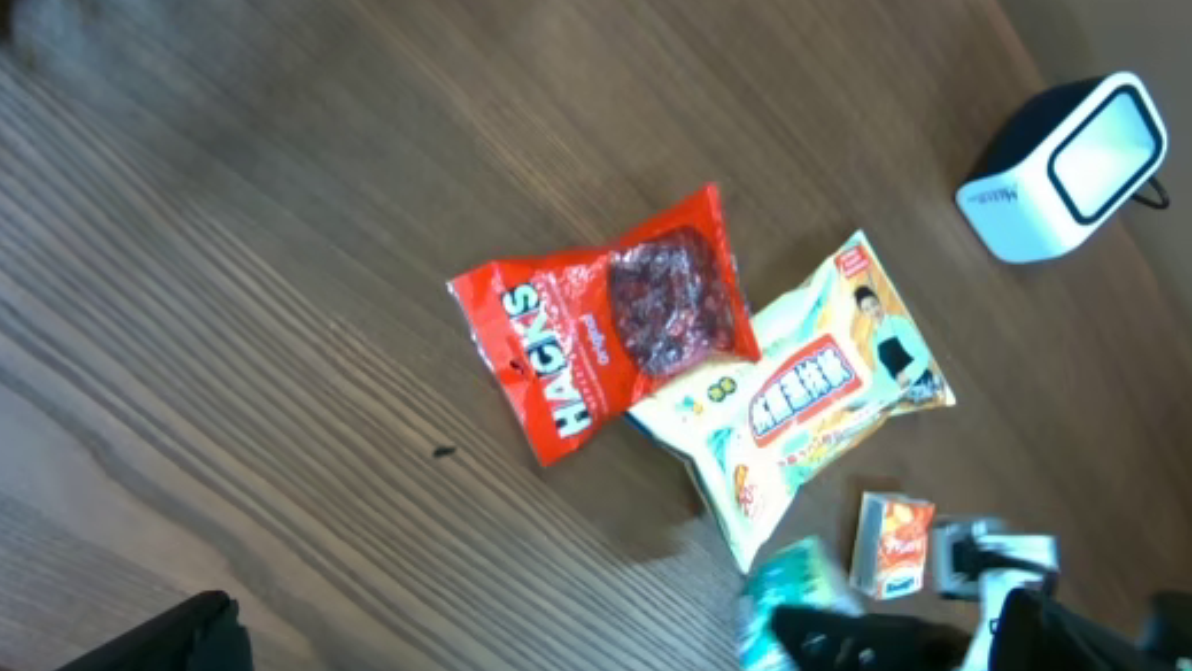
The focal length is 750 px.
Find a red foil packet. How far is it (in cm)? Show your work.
Location: (598, 320)
Opposite edges: (496, 373), (730, 256)
Size in the image = √((730 - 496)² + (373 - 256)²) = 262 px
True size ≈ 15.3 cm
Depth = focal length × true size / size in the image = 750 × 15.3 / 262 = 43.8 cm
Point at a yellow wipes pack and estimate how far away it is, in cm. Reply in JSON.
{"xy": [761, 419], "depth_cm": 47.1}
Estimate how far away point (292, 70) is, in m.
0.362
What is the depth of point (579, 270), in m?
0.407
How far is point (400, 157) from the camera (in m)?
0.388
